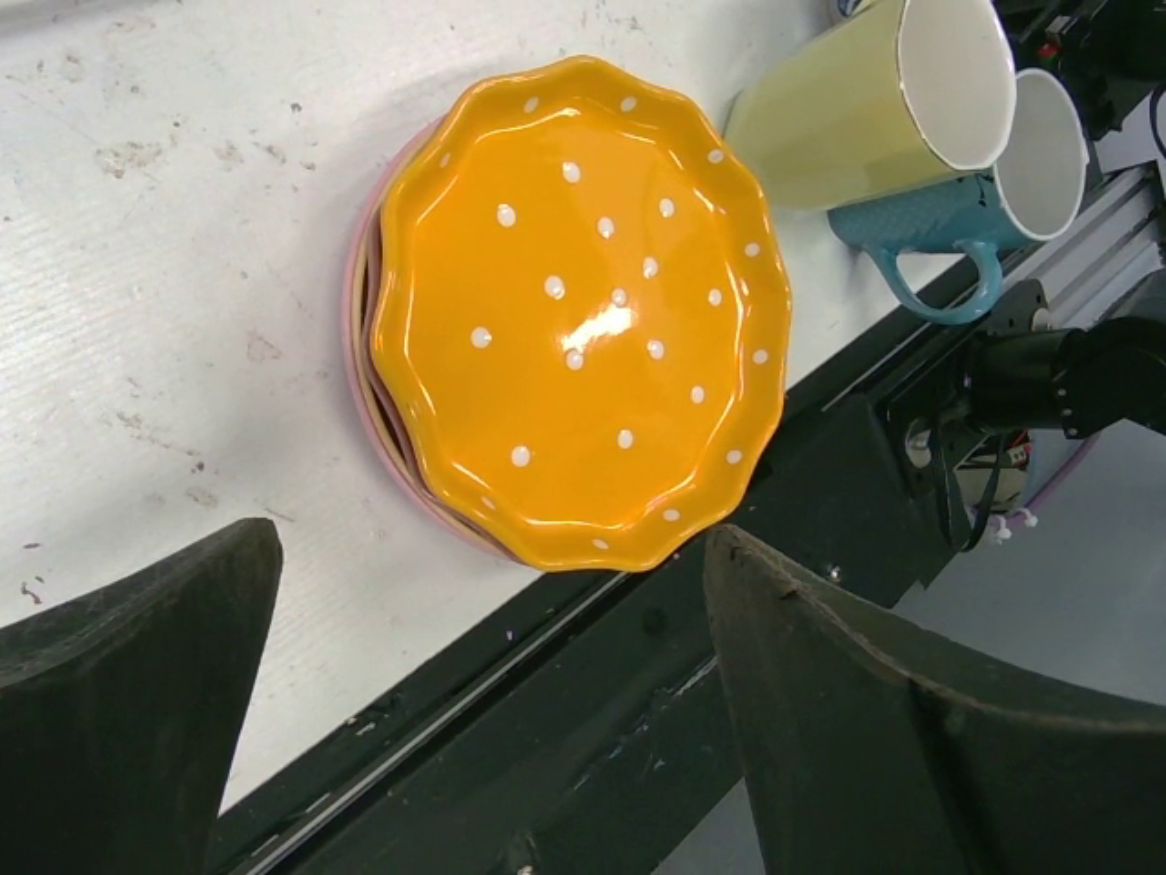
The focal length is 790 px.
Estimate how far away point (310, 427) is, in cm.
31.0
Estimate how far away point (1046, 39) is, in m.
0.388
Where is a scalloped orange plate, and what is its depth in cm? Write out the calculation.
Position in the image: (582, 318)
Edge pixels: (557, 567), (605, 63)
Span in the image = sqrt((605 - 557)**2 + (567 - 63)**2) = 506 px
Real span ~ 19.2 cm
Distance = focal length * real span / span in the image = 790 * 19.2 / 506 = 30.0 cm
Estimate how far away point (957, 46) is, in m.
0.344
